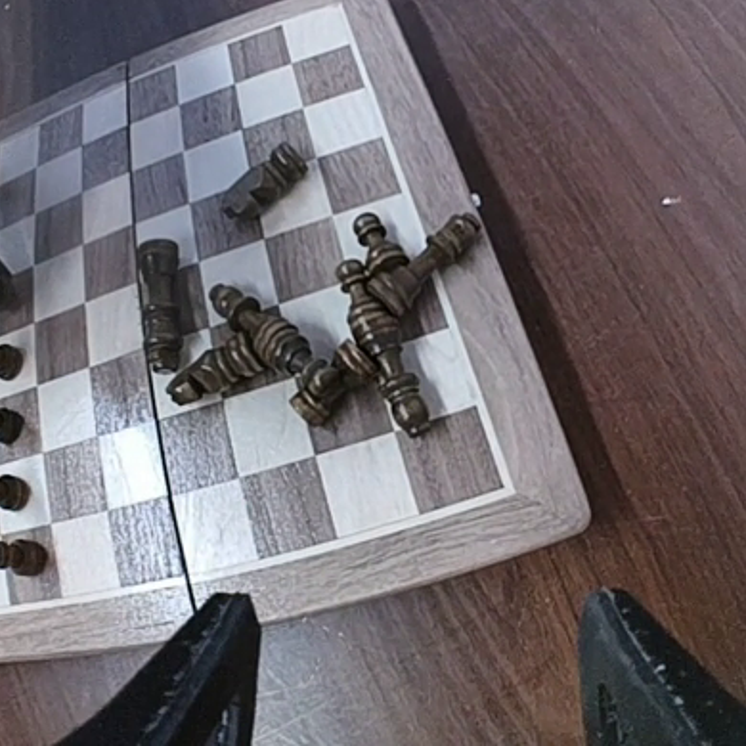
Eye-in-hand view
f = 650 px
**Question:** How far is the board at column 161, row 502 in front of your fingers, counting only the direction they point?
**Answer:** 10.7 centimeters from the fingertips.

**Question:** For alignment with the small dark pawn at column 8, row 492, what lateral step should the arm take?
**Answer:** Best guess: 16.4 centimeters left.

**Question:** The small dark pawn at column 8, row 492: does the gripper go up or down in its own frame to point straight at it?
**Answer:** It's down.

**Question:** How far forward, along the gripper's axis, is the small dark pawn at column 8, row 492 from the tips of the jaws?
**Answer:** About 10.5 centimeters.

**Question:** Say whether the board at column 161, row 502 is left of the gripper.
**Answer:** Yes

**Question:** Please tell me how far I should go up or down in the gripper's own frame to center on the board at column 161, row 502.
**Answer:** Move the gripper 7.7 centimeters down.

